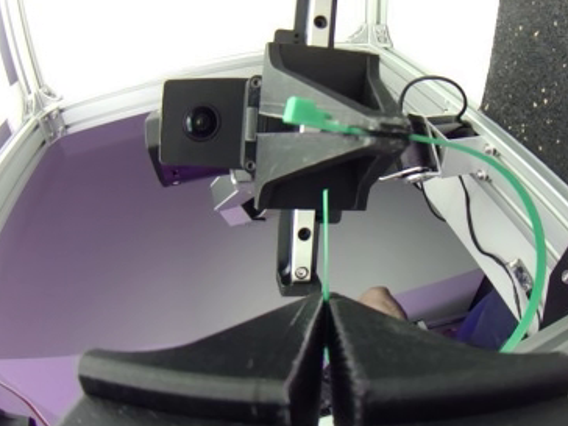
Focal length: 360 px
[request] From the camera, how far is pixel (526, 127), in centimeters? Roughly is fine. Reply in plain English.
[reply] Looking through the camera, pixel (526, 127) is about 33 centimeters away.
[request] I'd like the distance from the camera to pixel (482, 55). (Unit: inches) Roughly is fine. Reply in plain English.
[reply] From the lens, pixel (482, 55) is about 15 inches away.
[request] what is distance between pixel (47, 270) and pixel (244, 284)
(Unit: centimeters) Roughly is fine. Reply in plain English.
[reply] The distance of pixel (47, 270) from pixel (244, 284) is about 126 centimeters.
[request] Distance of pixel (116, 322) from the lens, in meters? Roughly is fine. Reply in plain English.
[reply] The distance from the camera to pixel (116, 322) is 1.53 meters.
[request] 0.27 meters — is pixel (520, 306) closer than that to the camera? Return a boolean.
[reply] false
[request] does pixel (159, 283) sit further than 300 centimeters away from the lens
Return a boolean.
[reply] false
